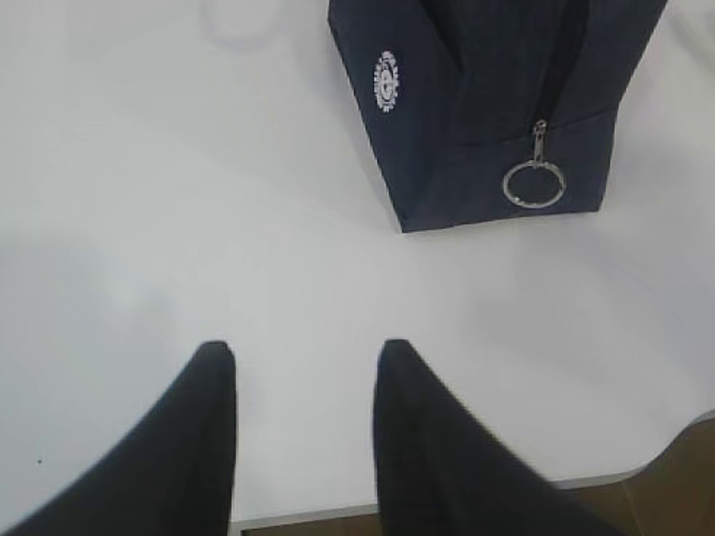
Prompt: Please give the horizontal and the vertical move that line up the jaws with the lunch bag at <508, 24>. Use centimeters. Roughly is fine. Tell me briefly.
Response: Approximately 9 cm right and 4 cm up.

Prompt: How far into the scene is the lunch bag at <508, 24>, counting from the camera? Use centimeters. Roughly is fine. Tell me briefly.
Response: 31 cm, roughly.

